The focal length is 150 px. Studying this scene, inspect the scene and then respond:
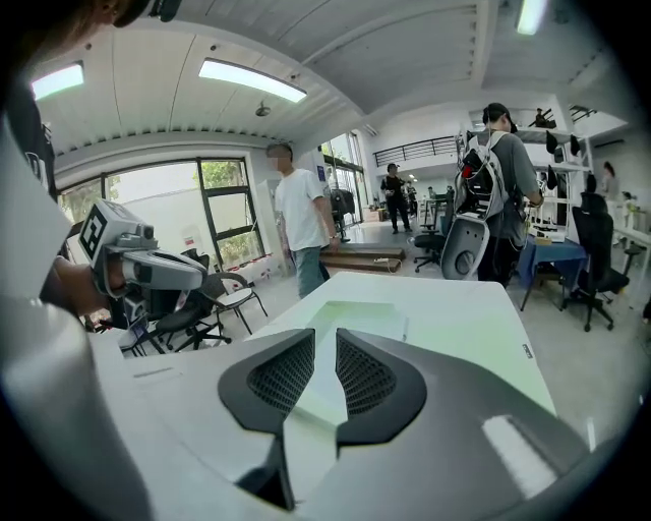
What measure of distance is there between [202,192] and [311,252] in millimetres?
2498

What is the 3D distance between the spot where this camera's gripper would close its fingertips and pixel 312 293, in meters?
0.531

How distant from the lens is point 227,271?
250.8cm

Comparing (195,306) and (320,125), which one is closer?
(195,306)

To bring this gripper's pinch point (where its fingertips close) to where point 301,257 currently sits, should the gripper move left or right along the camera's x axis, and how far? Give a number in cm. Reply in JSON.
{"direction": "left", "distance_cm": 20.6}

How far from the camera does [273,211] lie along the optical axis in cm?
260.1

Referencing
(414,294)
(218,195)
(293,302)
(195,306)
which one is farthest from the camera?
(218,195)

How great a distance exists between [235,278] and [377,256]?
225.6cm

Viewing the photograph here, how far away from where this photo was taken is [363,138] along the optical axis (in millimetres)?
5123

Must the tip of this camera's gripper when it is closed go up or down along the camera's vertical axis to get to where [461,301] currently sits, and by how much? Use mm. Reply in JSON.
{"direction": "down", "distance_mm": 92}

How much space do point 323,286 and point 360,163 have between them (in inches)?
241.57

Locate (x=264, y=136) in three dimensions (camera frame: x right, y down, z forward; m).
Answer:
(-1.302, -2.454, 2.602)

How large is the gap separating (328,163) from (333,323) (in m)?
5.155

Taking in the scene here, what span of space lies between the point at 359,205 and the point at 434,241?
4.233 m

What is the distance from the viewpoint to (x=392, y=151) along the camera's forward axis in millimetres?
5461

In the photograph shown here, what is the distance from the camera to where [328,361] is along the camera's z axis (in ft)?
0.965

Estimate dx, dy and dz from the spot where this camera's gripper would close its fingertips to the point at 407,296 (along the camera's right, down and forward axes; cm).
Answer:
(28.1, 9.2, 37.4)

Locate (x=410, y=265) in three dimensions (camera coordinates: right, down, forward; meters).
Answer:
(1.368, 0.176, 2.341)

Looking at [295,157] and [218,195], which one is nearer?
[218,195]

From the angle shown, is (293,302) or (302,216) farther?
(293,302)

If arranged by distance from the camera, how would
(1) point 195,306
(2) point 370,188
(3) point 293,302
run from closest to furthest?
(1) point 195,306 < (3) point 293,302 < (2) point 370,188

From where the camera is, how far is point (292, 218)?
1.197m

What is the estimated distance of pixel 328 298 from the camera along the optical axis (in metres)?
0.572

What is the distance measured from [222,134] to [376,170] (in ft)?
17.862

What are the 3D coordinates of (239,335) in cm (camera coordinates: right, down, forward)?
(-97.7, 90.0, 145.1)

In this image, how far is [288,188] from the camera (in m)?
1.162

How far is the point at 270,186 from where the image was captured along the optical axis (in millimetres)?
2505
